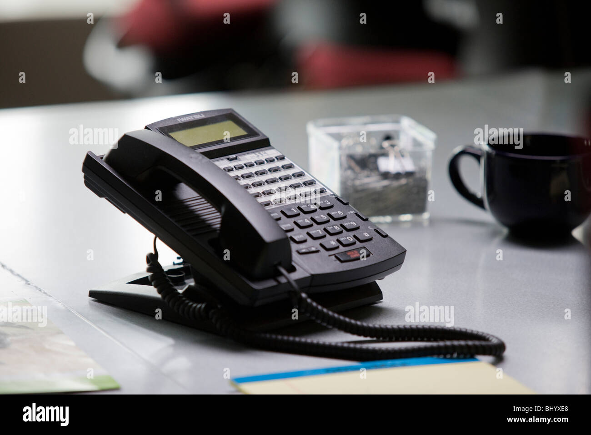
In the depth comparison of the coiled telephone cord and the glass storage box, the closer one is the coiled telephone cord.
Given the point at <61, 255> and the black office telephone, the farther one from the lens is the point at <61, 255>.
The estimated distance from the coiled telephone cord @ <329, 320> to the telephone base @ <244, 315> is 6.5 cm.
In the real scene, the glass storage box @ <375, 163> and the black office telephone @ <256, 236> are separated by 37.4 cm, point to point.
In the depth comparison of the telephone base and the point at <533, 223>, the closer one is the telephone base.
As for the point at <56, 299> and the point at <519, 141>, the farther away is the point at <519, 141>.
